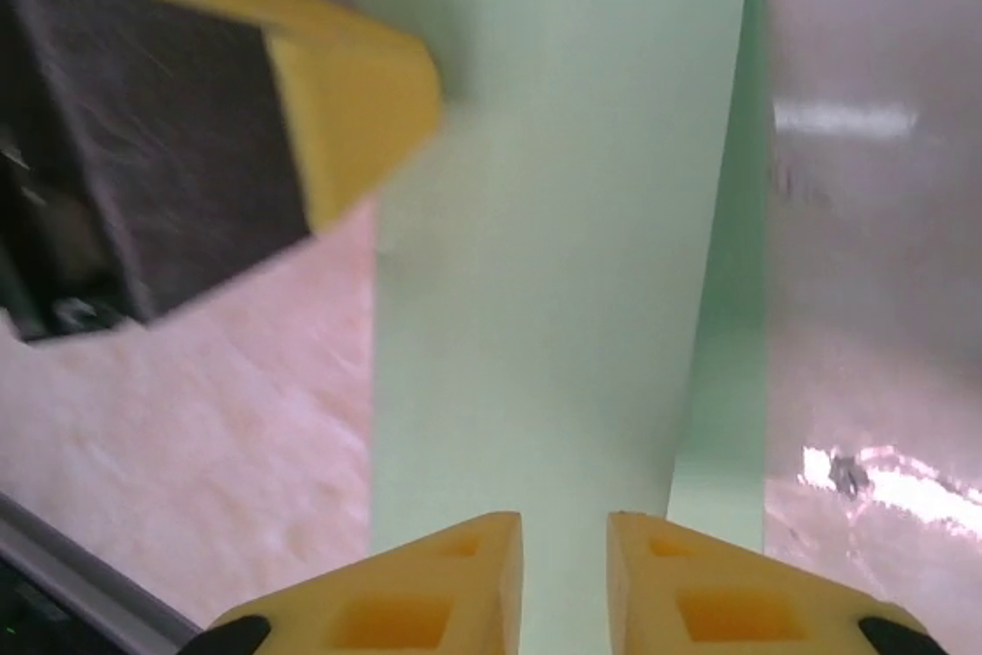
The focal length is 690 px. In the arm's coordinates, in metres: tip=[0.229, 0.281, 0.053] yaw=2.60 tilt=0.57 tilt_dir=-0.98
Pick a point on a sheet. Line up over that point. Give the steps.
Sheet: pixel (545, 206)
Where the gripper would land: (701, 407)
Gap right in the image ≈ -0.036 m
Gap up in the image ≈ 0.039 m
Image right, in the arm's axes = (cos(yaw), sin(yaw)) = (cos(2.60), sin(2.60)) = (-0.857, 0.516)
Image up, in the arm's axes = (-sin(yaw), cos(yaw)) = (-0.516, -0.857)
Move = gap right × image right + gap up × image up = -0.036 × (-0.857, 0.516) + 0.039 × (-0.516, -0.857) = (0.011, -0.052) m
New position = tip + move = (0.229, 0.281) + (0.011, -0.052) = (0.240, 0.229) m
Distance to move = √(0.011² + (-0.052)²) = 0.053 m
Lined up before moving (within 0.02 m)? 0.053 ≥ 0.02, so no
